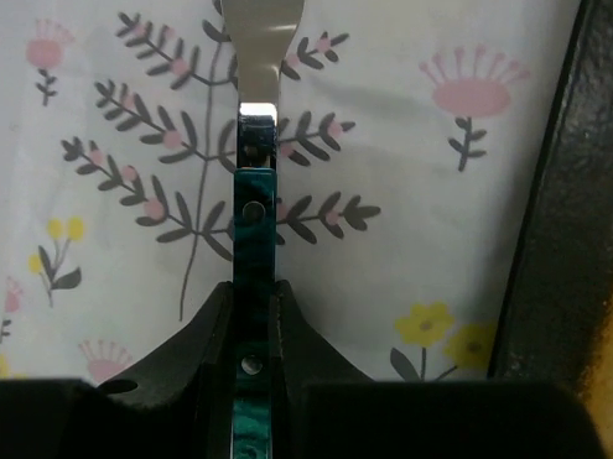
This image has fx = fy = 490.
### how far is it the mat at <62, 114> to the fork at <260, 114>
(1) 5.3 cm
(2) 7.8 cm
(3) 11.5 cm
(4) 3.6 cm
2

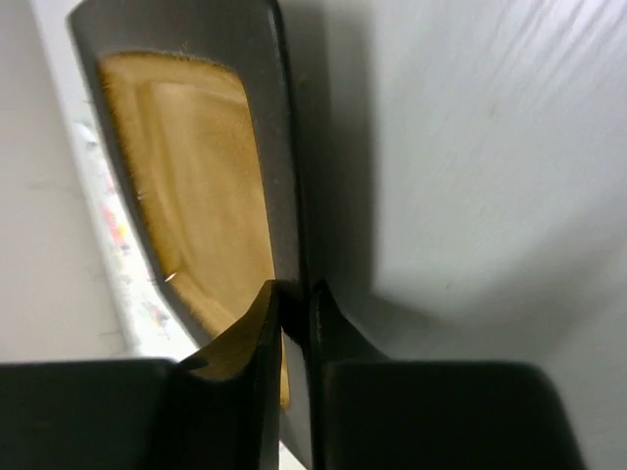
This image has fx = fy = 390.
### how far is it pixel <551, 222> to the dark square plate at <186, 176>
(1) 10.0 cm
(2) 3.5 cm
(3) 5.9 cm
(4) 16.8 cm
4

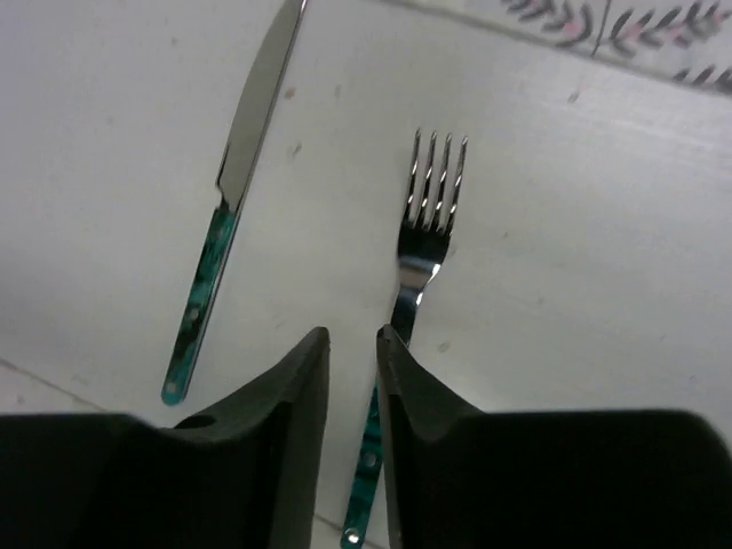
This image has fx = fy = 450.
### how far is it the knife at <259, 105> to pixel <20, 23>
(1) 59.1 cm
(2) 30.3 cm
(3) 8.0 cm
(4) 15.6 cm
4

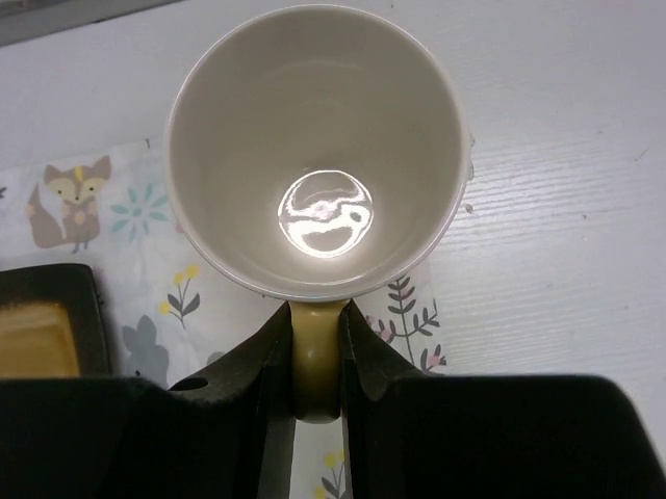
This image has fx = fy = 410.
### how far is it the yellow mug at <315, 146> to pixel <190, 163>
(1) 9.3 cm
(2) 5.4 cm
2

